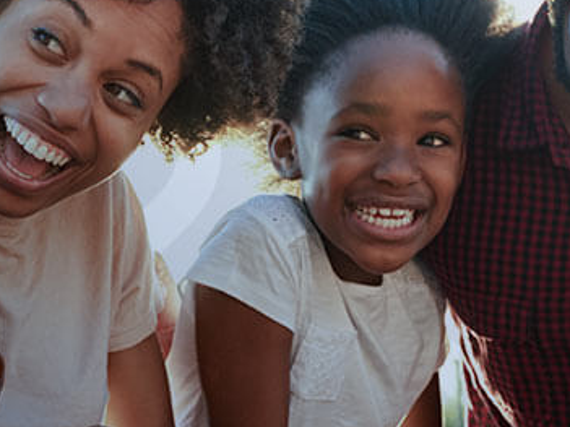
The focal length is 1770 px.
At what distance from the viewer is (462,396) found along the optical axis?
373 cm

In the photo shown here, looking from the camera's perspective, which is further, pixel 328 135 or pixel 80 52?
pixel 328 135

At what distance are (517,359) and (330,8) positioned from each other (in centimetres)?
74

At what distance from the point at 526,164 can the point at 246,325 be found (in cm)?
64

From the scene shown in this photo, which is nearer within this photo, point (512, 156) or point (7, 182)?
point (7, 182)

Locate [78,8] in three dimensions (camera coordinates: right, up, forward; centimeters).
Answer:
(-29, 29, 248)

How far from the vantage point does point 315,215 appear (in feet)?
9.76

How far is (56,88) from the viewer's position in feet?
7.86

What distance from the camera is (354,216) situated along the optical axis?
2.93 meters

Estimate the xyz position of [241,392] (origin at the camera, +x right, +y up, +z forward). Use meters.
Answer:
(-0.07, -0.28, 2.86)

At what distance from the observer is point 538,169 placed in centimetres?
319

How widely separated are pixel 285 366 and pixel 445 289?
49 cm

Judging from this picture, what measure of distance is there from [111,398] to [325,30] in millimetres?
750

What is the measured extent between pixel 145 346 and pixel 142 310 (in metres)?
0.06

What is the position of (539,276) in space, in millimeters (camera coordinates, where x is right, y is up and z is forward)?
(433, -108, 3202)

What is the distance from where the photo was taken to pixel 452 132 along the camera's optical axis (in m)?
3.01

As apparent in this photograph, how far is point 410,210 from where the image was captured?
2951 mm

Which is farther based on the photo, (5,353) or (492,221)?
(492,221)

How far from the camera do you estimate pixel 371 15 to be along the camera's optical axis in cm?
305

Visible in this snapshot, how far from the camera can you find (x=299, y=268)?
295 centimetres

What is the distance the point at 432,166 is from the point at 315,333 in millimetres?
333
